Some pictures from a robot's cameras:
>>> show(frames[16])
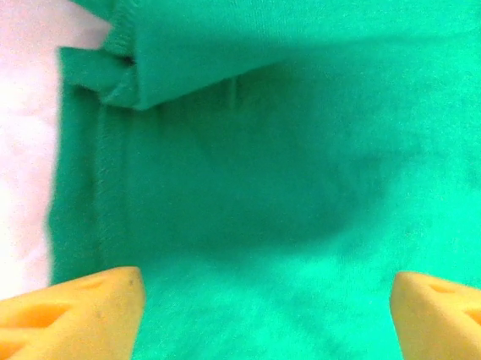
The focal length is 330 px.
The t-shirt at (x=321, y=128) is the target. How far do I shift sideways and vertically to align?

To aim the arm at the t-shirt at (x=321, y=128), jog it 2.0cm to the right and 3.0cm up.

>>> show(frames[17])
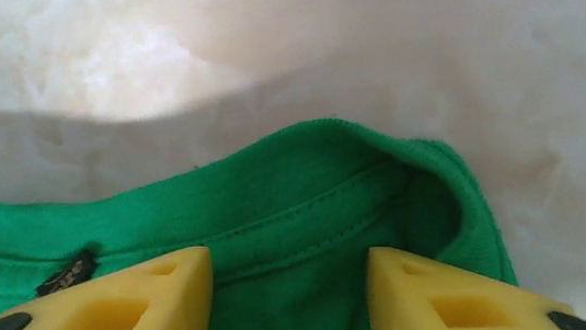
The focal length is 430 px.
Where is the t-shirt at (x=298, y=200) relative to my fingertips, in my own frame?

In the tool frame, the t-shirt at (x=298, y=200) is offset from the fingertips by 0.2cm to the right, 0.8cm up and 1.3cm forward.

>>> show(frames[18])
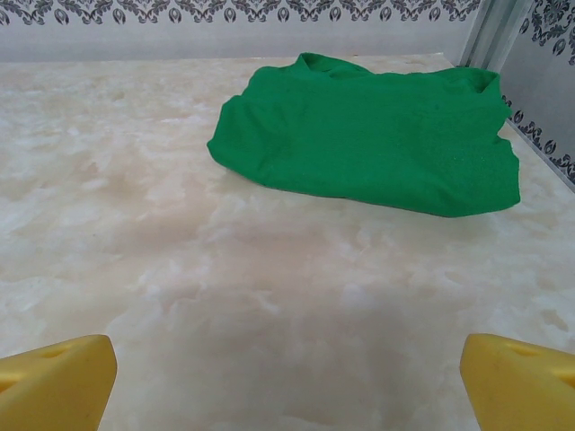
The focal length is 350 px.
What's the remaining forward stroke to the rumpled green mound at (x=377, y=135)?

Looking down the gripper's axis, the fingertips are behind the rumpled green mound at (x=377, y=135) by 16.8cm.

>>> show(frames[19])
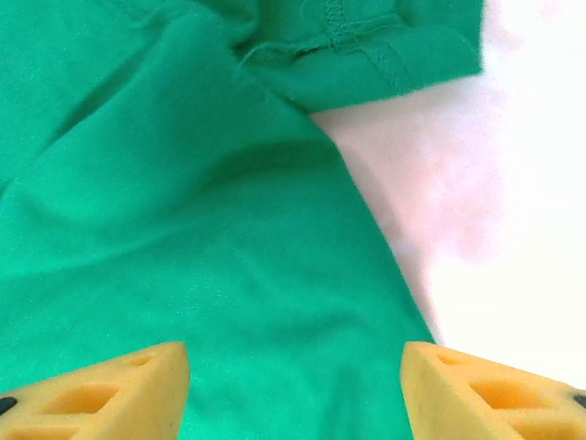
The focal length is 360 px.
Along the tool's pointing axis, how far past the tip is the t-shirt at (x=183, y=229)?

Along the gripper's pointing direction, the t-shirt at (x=183, y=229) lies ahead of the fingertips by 5.0cm.

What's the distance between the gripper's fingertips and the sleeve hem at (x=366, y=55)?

The sleeve hem at (x=366, y=55) lies roughly 9.2cm from the fingertips.

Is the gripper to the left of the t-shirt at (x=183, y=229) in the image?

no

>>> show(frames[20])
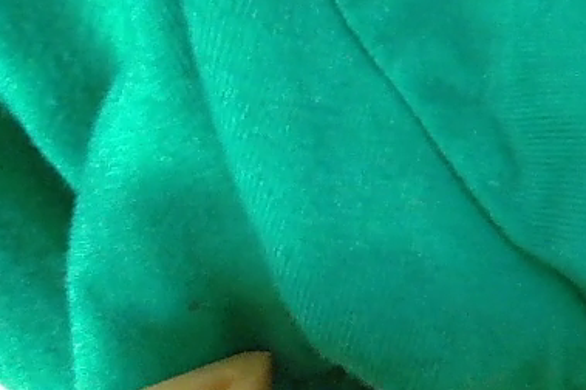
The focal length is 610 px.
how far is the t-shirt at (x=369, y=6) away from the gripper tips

Measured from the fingertips, the t-shirt at (x=369, y=6) is 5.7cm away.

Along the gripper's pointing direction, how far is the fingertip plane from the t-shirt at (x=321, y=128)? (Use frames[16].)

Measured along the approach axis, the fingertips are short of the t-shirt at (x=321, y=128) by 4.7cm.

